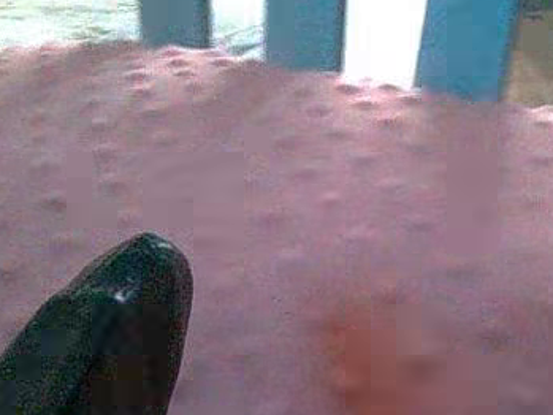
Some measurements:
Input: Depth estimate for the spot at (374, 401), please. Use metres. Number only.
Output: 0.148
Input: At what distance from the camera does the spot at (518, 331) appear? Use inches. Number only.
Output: 6.2
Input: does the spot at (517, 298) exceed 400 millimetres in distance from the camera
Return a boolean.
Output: False
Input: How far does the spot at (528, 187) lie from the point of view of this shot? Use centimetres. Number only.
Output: 19.9
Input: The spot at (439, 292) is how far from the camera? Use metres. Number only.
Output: 0.166
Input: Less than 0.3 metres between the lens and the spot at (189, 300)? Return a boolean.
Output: True
